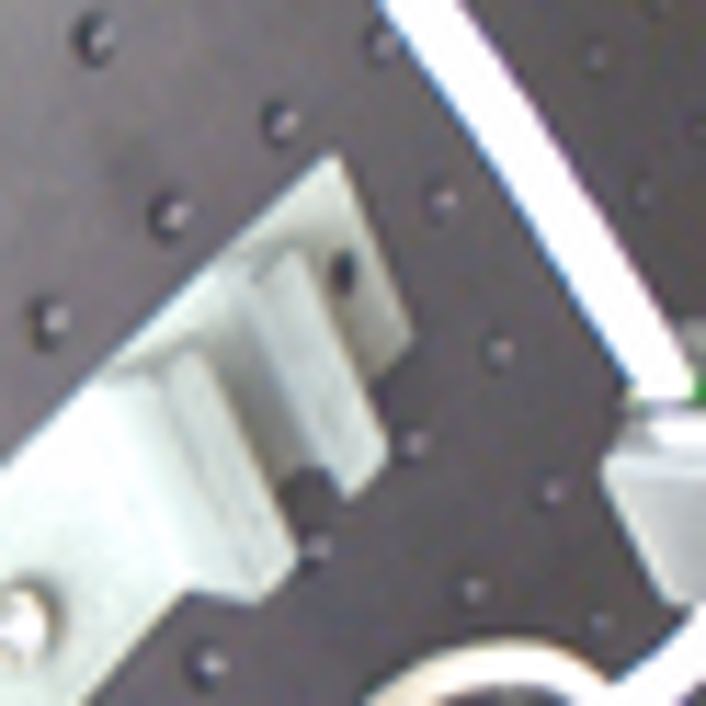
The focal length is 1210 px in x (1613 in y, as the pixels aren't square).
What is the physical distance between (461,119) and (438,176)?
10mm

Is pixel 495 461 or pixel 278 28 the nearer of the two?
pixel 278 28

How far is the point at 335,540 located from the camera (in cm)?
20.7

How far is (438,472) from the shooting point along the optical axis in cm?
22.0

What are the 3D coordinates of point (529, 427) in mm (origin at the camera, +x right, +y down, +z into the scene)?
(34, 11, 233)

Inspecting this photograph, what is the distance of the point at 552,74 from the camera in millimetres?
240

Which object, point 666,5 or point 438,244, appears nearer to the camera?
point 438,244

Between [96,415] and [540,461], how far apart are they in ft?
0.305

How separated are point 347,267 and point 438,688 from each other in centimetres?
5.8

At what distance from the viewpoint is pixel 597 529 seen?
242 mm

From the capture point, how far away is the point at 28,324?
181mm

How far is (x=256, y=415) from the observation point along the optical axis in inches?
7.71

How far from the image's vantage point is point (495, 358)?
23.3 cm

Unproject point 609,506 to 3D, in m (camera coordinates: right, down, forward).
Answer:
(0.053, 0.024, 0.244)

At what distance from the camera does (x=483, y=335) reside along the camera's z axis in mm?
227

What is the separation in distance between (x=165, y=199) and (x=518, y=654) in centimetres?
8.9

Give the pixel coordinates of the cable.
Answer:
(495, 153)

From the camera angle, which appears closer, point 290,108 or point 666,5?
point 290,108
